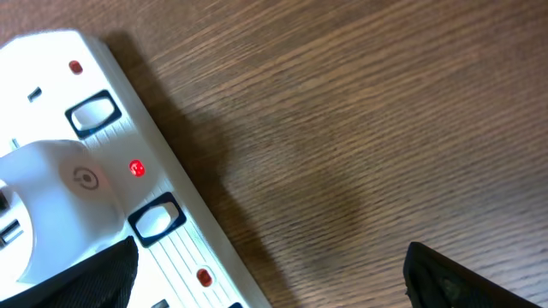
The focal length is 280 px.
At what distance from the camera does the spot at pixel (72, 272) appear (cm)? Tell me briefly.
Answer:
Looking through the camera, the spot at pixel (72, 272) is about 6.8 cm away.
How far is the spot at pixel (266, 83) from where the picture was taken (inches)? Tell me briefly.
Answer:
The distance from the camera to the spot at pixel (266, 83) is 4.9 in.
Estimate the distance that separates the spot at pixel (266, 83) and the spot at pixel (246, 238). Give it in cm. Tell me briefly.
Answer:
The distance from the spot at pixel (266, 83) to the spot at pixel (246, 238) is 7.2 cm.
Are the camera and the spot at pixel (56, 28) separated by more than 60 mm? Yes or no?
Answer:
Yes.
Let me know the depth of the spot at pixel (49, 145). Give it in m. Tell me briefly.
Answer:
The spot at pixel (49, 145) sits 0.093 m from the camera.
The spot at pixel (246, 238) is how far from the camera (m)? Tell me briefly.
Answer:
From the viewpoint of this photo, the spot at pixel (246, 238) is 0.130 m away.
